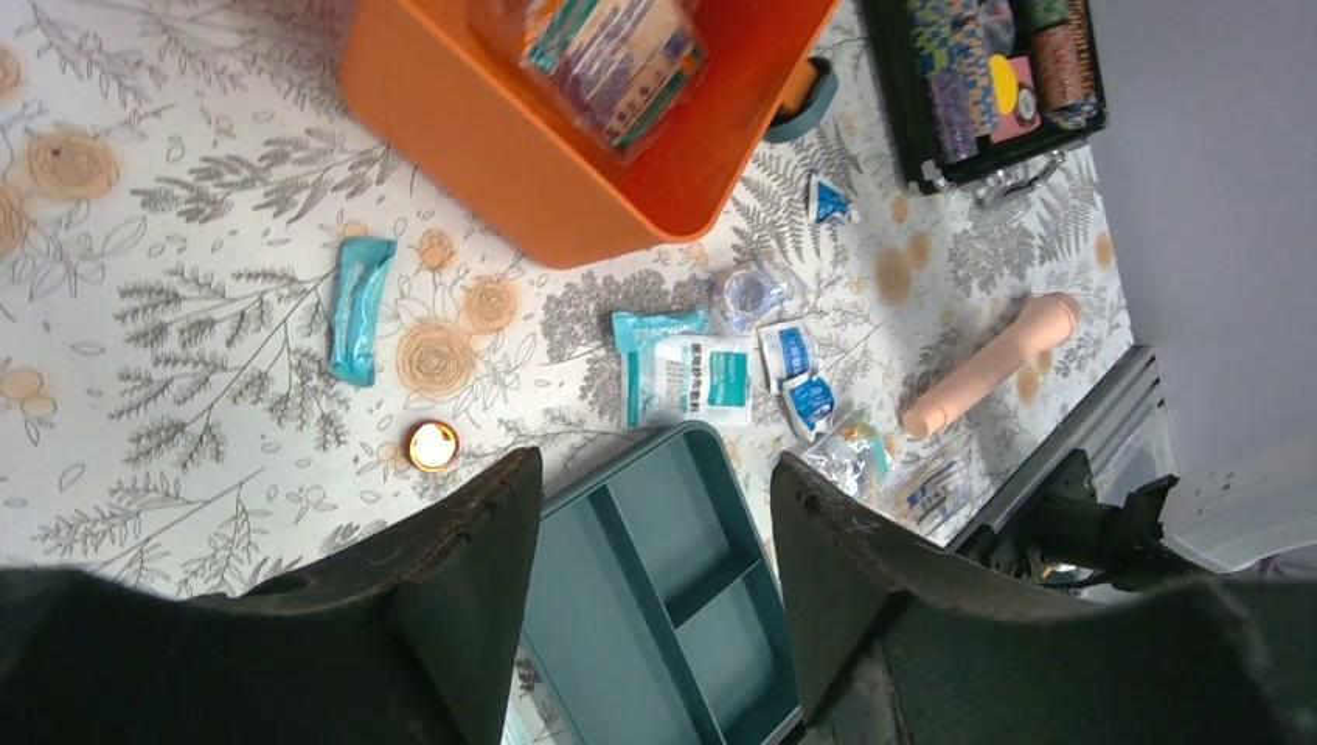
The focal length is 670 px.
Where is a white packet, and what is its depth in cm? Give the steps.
Location: (688, 379)
Opposite edges: (686, 335), (688, 419)
Size in the image = √((688 - 686)² + (419 - 335)²) = 84 px
Real size ≈ 5.3 cm
Depth = focal length × real size / size in the image = 670 × 5.3 / 84 = 42.3 cm
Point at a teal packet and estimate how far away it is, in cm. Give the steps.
Location: (368, 252)
Opposite edges: (347, 380), (371, 238)
Size in the image = √((371 - 347)² + (380 - 238)²) = 144 px
Real size ≈ 6.9 cm
Depth = focal length × real size / size in the image = 670 × 6.9 / 144 = 32.1 cm
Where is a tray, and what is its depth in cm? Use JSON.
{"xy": [656, 620], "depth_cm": 40.0}
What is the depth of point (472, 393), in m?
0.351
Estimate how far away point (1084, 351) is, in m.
0.712
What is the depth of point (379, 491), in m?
0.326
